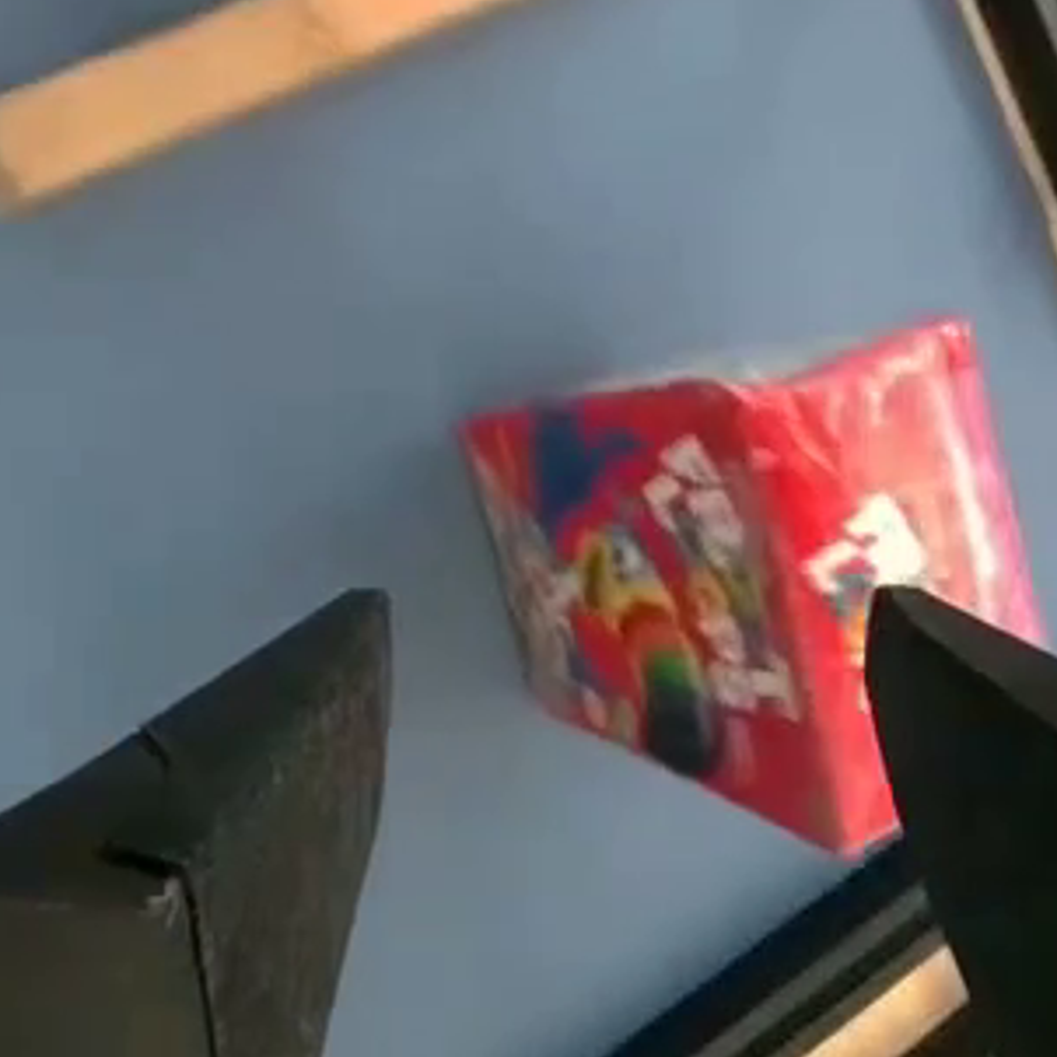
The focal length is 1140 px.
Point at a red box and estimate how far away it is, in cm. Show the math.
Position in the image: (708, 502)
Endpoints: (720, 380), (816, 842)
Size in pixels = √((816 − 720)² + (842 − 380)²) = 472 px
Physical size ≈ 6.9 cm
Distance from the camera = focal length × physical size ÷ size in pixels = 1140 × 6.9 ÷ 472 = 16.7 cm
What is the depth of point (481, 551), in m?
0.267
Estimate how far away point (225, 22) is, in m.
0.243
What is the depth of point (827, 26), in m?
0.298
